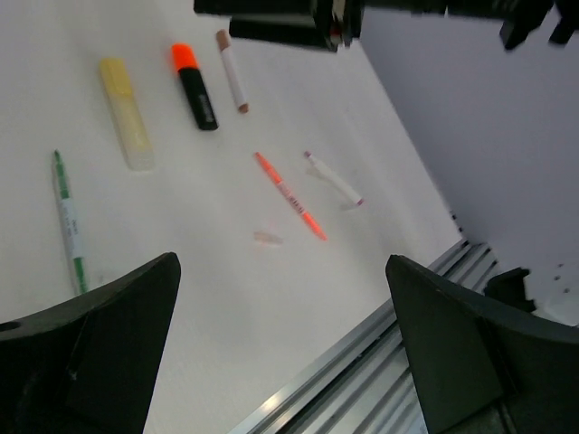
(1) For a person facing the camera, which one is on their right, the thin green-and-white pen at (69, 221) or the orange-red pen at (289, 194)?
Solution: the thin green-and-white pen
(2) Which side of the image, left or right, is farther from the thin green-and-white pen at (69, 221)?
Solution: right
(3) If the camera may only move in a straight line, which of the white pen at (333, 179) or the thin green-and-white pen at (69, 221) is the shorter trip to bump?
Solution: the thin green-and-white pen
